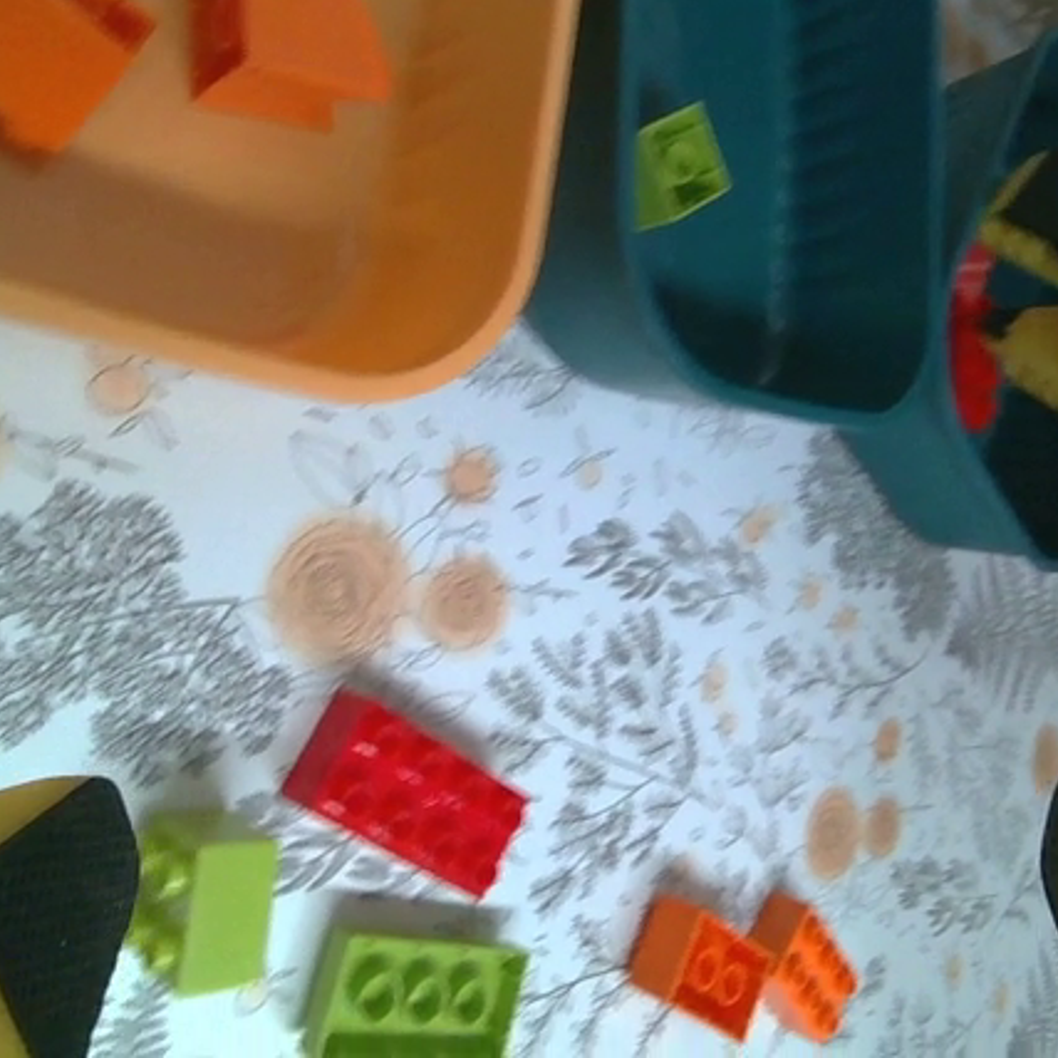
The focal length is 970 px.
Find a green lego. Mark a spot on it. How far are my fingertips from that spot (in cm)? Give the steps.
Where the fingertips would meet: pixel (586, 818), depth ~ 9.4 cm
Green lego: pixel (204, 903), depth ~ 20.6 cm
Ahead = object depth - fingertip depth = 20.6 - 9.4 = 11.2 cm
Right of the fingertips ~ -8.0 cm
Down from the fingertips ~ 6.0 cm
Total distance = sqrt(ahead**2 + right**2 + down**2) = sqrt(11.2**2 + (-8.0)**2 + 6.0**2) = 15.0 cm
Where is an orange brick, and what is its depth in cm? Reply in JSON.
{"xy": [33, 35], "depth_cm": 18.9}
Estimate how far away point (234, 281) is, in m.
0.244
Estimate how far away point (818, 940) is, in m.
0.369
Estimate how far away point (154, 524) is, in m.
0.232
